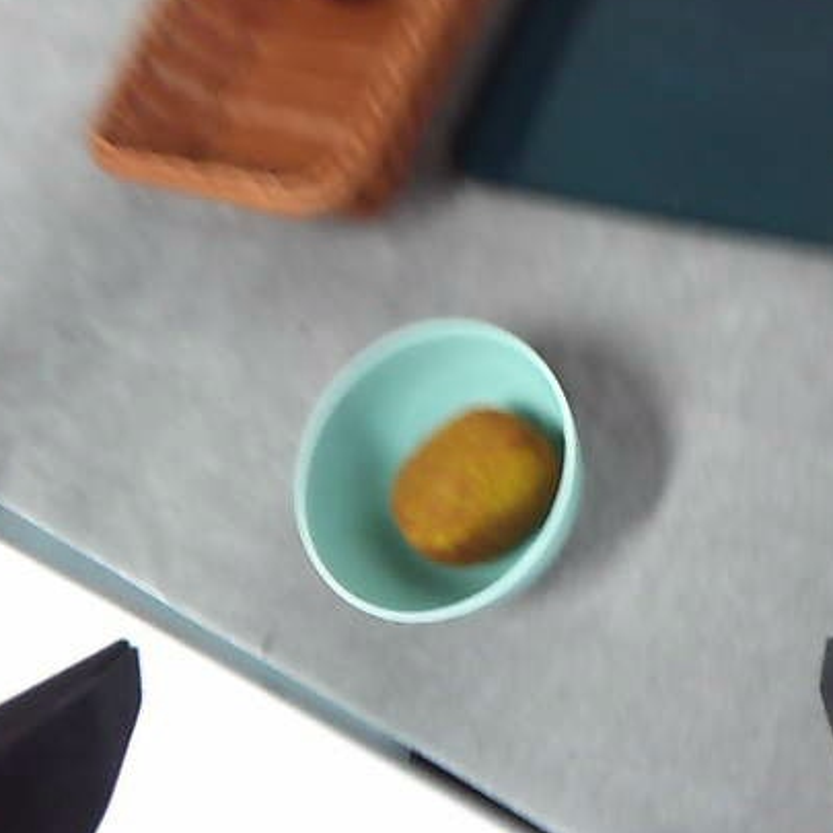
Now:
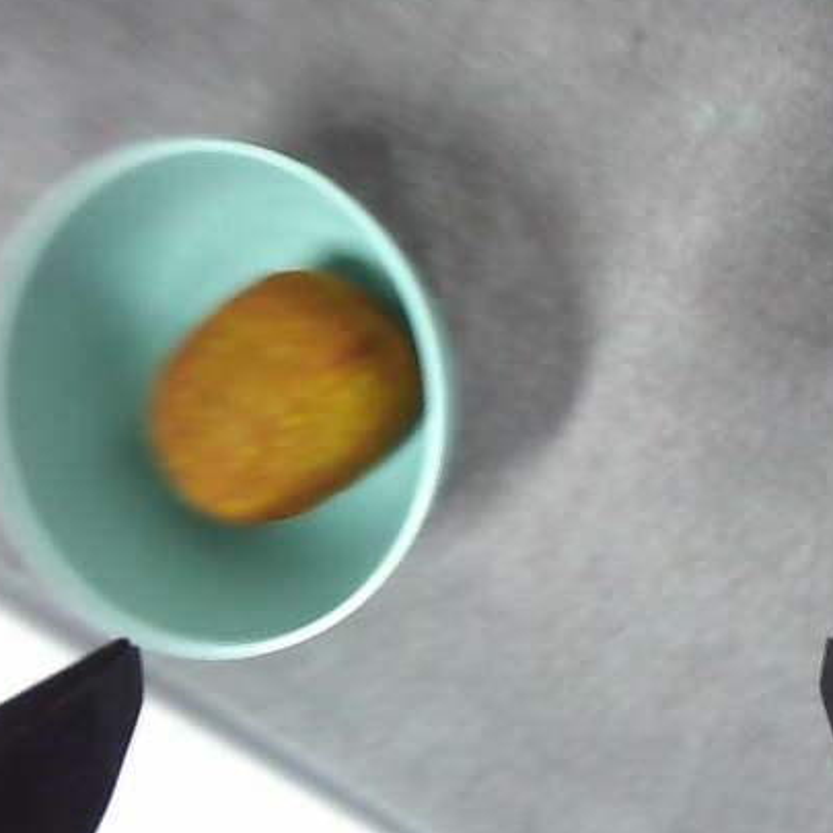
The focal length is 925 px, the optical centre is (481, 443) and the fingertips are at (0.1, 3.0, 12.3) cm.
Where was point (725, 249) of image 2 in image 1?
[752, 392]
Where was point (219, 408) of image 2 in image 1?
[437, 474]
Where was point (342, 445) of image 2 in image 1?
[511, 497]
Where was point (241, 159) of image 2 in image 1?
[469, 332]
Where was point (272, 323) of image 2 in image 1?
[474, 425]
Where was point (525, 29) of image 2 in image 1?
[624, 288]
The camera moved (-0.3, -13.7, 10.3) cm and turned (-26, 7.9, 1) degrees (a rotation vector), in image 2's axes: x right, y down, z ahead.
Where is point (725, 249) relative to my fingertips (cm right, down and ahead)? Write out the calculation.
Same point in image 1: (752, 392)
Lens distortion: small
Corrected for the turn = (752, 392) rotated by (26, -7.9, -1) degrees = (639, -68)
Disparity in y = -68 - 249 = -317 px
Pixels from centre = -68 - 443 = -511 px
Depth = (focal length * move down - pixels from centre * move ahead) / disparity = (925 * (-13.7) - (-511) * 10.3) / (-317) = (-12672.5 - (-5263.3)) / (-317) = -7409.2 / (-317) = 23.4 cm
Right of the camera = (x - centre x) * depth / focal length = (725 - 481) * 23.4 / 925 = 6.2 cm
Down from the camera = (y - centre y) * depth / focal length = (249 - 443) * 23.4 / 925 = -4.9 cm
Offset = (right, down, depth) - fingertips = (6.2, -4.9, 23.4) - (0.1, 3.0, 12.3) = (6.1, -7.9, 11.1) cm
Would the fingertips close on that exact spot? no
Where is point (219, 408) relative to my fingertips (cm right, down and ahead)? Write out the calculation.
Same point in image 1: (437, 474)
Lens distortion: small
Corrected for the turn = (437, 474) rotated by (26, -7.9, -1) degrees = (291, 28)
Disparity in y = 28 - 408 = -380 px
Pixels from centre = 28 - 443 = -415 px
Depth = (focal length * move down - pixels from centre * move ahead) / disparity = (925 * (-13.7) - (-415) * 10.3) / (-380) = (-12672.5 - (-4274.5)) / (-380) = -8398 / (-380) = 22.1 cm
Right of the camera = (x - centre x) * depth / focal length = (219 - 481) * 22.1 / 925 = -6.3 cm
Down from the camera = (y - centre y) * depth / focal length = (408 - 443) * 22.1 / 925 = -0.8 cm
Offset = (right, down, depth) - fingertips = (-6.3, -0.8, 22.1) - (0.1, 3.0, 12.3) = (-6.4, -3.8, 9.8) cm
Would the fingertips close on that exact spot? no
